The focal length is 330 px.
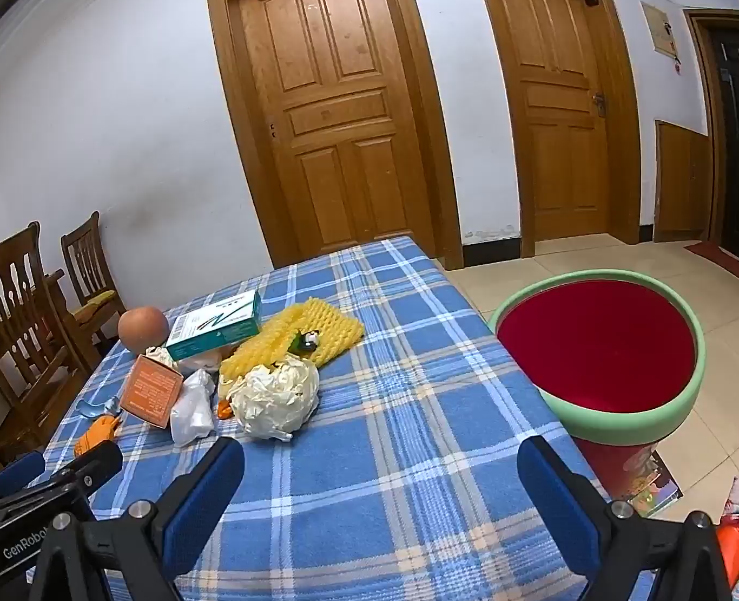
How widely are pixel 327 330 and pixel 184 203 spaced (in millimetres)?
1580

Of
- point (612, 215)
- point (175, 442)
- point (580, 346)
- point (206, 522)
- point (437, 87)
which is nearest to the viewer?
point (206, 522)

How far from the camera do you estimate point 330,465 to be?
184 mm

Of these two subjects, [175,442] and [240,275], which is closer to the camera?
[175,442]

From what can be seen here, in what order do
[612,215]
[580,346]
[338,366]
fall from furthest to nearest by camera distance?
[612,215], [580,346], [338,366]

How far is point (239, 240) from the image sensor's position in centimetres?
160.3

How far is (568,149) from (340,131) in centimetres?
138.1

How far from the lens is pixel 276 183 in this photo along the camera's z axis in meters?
1.667

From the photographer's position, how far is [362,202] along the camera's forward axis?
1.790m

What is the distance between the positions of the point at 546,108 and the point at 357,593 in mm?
2204

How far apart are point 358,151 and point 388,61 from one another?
1.801 ft

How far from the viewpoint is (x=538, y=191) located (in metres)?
1.780

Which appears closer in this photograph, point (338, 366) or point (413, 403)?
point (413, 403)

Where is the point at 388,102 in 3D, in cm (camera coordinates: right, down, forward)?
(8.9, -106.0, 154.2)

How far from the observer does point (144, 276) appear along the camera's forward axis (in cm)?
160.3

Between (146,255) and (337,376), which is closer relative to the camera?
(337,376)

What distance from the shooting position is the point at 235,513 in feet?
0.525

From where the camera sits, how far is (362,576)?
0.117m

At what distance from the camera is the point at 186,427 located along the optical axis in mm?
212

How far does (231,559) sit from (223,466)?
10.4 cm

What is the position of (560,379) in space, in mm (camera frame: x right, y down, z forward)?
(285, 111, 426)

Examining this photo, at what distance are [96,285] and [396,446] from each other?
2078 mm

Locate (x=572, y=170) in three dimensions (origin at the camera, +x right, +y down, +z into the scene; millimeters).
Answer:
(1271, -879, 1722)
